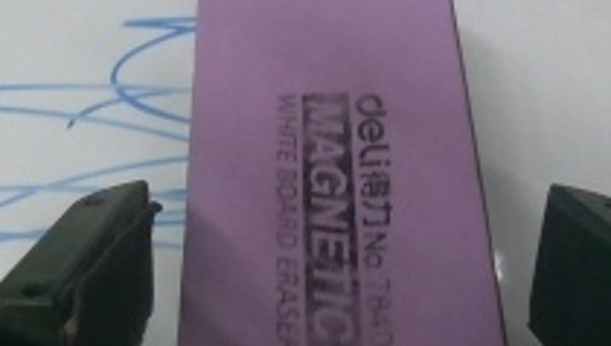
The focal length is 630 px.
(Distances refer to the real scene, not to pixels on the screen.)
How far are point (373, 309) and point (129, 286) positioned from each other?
3.8 centimetres

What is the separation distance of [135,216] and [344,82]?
0.158 ft

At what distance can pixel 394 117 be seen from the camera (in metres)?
0.114

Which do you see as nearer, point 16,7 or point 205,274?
point 205,274

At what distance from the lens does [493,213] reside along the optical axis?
13.4 centimetres

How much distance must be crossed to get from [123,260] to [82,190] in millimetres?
66

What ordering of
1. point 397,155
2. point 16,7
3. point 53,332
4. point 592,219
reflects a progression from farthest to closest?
point 16,7 > point 397,155 > point 592,219 > point 53,332

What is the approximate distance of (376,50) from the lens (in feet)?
0.397

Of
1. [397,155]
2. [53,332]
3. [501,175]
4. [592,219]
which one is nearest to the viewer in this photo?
[53,332]

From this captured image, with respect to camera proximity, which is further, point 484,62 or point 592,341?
point 484,62

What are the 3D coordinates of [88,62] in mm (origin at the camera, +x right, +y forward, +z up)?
(-55, 159, 28)

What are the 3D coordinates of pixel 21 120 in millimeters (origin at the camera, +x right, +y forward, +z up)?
(-70, 153, 13)

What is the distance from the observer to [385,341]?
97 millimetres

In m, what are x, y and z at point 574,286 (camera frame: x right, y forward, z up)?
(0.037, 0.087, -0.016)

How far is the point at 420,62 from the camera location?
0.391ft

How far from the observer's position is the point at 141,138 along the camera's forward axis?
0.148 meters

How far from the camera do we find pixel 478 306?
0.323 feet

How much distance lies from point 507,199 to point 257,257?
0.059m

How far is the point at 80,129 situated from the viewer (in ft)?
0.494

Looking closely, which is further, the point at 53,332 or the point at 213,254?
the point at 213,254

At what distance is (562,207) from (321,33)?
0.057 metres

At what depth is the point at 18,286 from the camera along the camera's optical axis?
0.068 m

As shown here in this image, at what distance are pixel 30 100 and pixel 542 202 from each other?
123 mm
